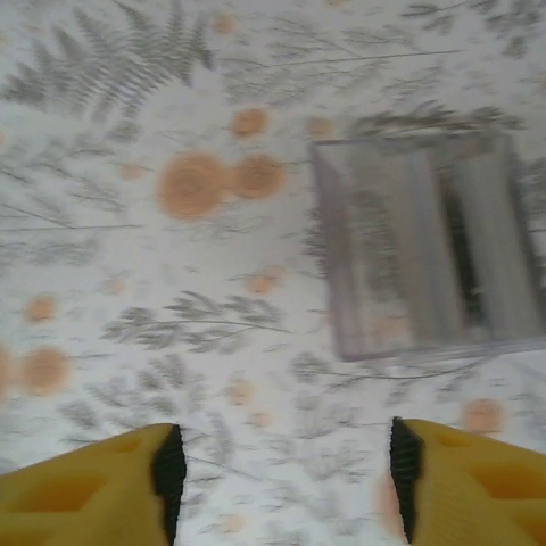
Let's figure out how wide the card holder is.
about 11.5 centimetres
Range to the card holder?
about 25.2 centimetres
